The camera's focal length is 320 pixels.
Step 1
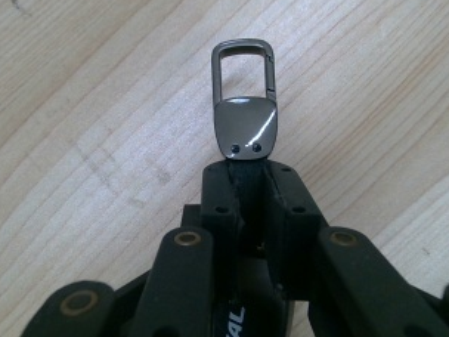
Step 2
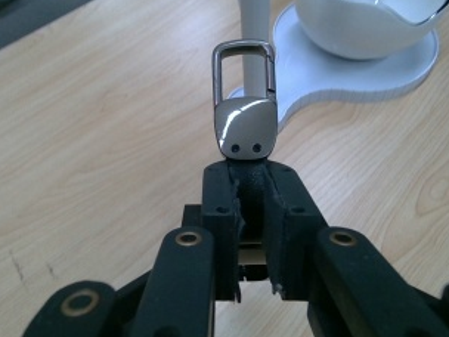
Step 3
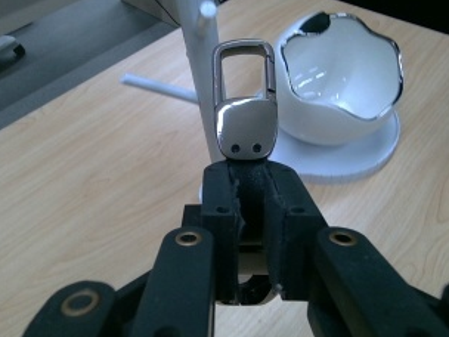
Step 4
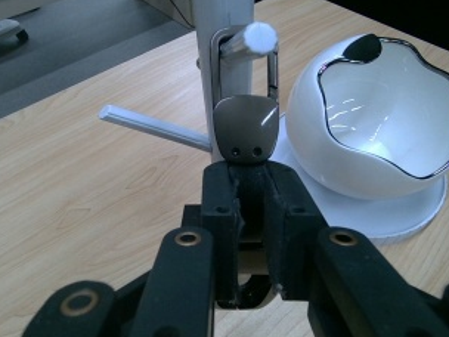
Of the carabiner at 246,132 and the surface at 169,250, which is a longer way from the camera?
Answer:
the carabiner at 246,132
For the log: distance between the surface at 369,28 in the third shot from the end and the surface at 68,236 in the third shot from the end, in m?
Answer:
approx. 0.300 meters
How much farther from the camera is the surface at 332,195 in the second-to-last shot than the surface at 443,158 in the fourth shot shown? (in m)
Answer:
0.081 meters
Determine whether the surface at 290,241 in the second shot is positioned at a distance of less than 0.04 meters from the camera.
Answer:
no
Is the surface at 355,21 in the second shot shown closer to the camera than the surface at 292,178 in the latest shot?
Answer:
no
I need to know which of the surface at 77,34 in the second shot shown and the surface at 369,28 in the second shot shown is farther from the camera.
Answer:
the surface at 77,34 in the second shot shown
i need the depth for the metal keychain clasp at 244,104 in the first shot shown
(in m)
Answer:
approx. 0.094 meters
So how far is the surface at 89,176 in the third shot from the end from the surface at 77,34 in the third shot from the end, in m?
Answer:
approx. 0.216 meters
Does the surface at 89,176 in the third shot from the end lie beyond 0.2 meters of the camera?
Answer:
yes
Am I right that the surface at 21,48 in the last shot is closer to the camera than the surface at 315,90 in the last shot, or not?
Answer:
no
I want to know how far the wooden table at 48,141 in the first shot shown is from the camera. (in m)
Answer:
approx. 0.137 meters
